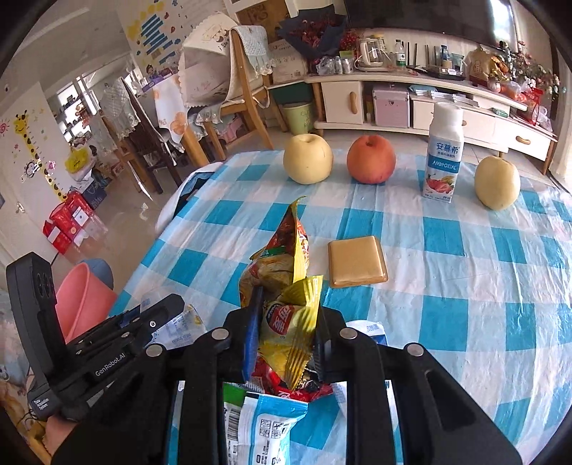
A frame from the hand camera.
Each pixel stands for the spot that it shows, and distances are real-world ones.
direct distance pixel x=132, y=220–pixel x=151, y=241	54 cm
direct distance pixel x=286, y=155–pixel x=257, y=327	29 cm
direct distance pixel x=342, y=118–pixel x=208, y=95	89 cm
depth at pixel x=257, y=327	9 cm
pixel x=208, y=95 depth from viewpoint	117 cm
